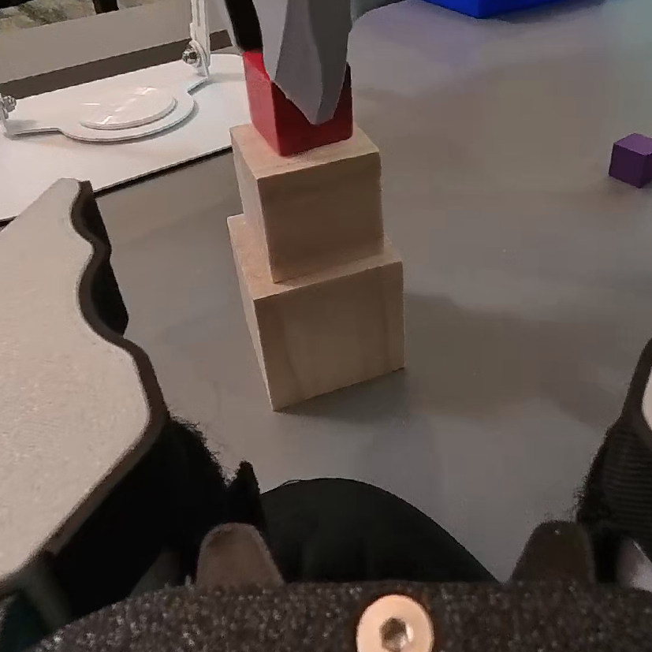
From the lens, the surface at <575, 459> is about 20.8 cm away.
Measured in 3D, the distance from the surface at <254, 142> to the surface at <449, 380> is 11.0 cm.
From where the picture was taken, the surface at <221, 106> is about 42.6 cm away.
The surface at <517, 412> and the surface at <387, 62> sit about 35.5 cm from each other.
